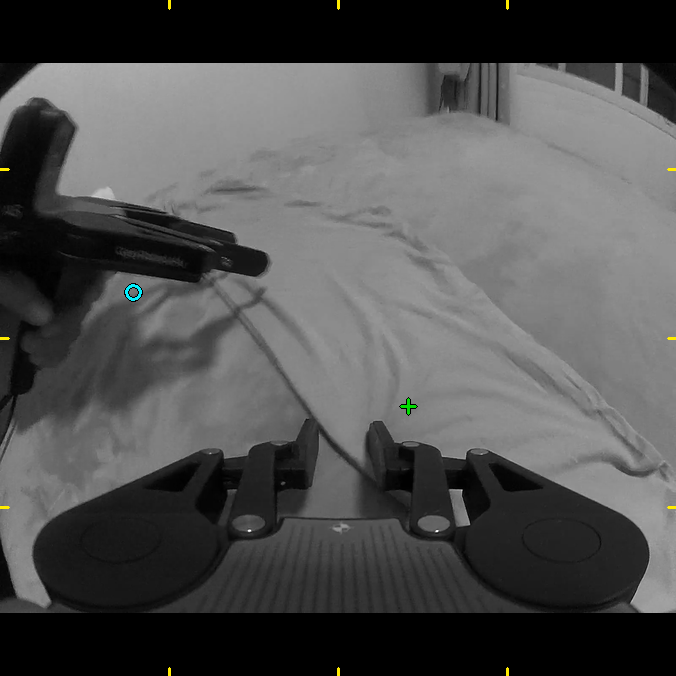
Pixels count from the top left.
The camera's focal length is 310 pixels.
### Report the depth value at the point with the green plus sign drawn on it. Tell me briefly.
156mm, roughly.

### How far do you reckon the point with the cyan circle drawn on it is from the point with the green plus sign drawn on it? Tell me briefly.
Around 261mm.

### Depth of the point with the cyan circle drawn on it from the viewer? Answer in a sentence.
It's roughly 243mm from the lens.

